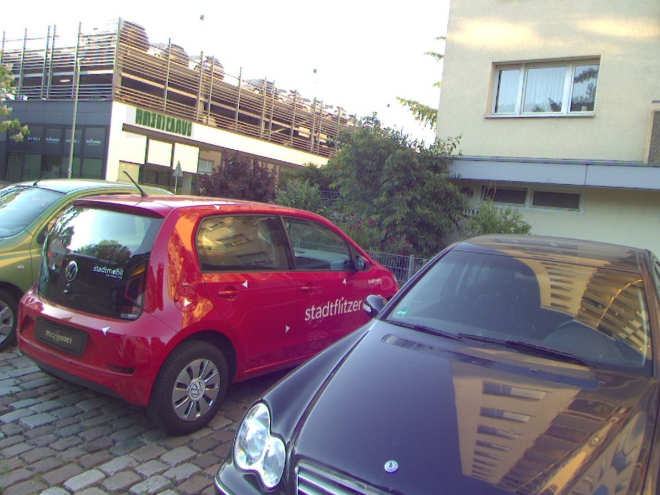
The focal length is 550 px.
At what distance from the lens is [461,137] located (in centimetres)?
1280

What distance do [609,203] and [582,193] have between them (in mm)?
593

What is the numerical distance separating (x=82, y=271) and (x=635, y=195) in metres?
10.9

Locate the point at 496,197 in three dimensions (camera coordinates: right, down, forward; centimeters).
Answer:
(400, -116, 1291)

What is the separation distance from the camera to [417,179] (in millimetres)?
12089

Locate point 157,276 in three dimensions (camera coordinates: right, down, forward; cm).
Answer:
(-106, 17, 345)

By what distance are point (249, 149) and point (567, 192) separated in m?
26.4

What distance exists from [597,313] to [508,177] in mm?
8291

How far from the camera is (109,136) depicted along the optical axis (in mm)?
28017

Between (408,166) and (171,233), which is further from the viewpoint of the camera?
(408,166)

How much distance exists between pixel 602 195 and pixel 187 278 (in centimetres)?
1037

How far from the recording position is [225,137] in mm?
33862

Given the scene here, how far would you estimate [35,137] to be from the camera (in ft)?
103

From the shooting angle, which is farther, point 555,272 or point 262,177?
point 262,177

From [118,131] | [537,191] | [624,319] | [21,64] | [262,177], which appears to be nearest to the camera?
[624,319]

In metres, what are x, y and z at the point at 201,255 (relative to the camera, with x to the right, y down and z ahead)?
(-0.82, 0.05, 3.57)

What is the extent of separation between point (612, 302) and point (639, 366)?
1.32 ft

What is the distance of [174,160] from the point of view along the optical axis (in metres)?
31.3

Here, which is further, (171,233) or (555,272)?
(171,233)

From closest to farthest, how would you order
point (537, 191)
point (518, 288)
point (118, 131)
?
point (518, 288) < point (537, 191) < point (118, 131)

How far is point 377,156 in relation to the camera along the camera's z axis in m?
13.3

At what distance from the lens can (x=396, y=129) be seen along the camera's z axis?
41.4 feet

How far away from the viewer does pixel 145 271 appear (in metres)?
3.35
